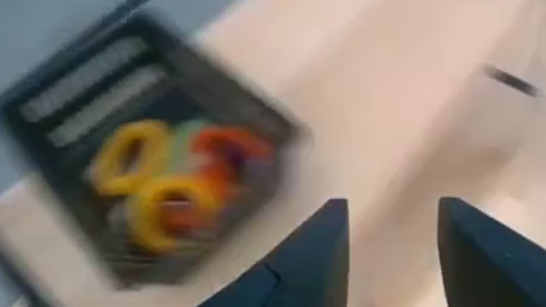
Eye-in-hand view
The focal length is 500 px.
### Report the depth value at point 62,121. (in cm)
About 35.4 centimeters

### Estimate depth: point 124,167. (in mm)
About 323 millimeters

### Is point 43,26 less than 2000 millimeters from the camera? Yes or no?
Yes

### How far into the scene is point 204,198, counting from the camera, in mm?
About 293 millimeters

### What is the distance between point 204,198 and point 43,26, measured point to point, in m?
About 1.569 meters

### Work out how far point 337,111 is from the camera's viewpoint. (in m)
About 0.323 meters

